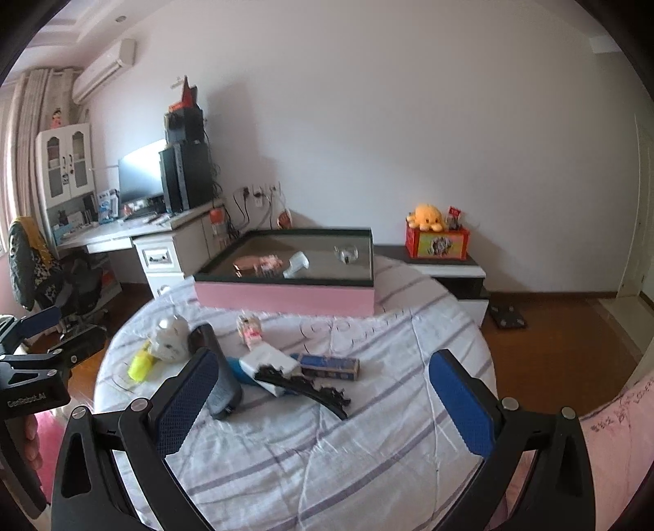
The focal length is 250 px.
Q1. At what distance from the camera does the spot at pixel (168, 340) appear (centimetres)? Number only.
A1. 25.8

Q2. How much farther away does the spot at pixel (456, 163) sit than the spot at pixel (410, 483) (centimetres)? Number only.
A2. 103.1

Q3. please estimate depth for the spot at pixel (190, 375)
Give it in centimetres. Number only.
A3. 8.3

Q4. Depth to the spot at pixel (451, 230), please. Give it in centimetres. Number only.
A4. 116.9

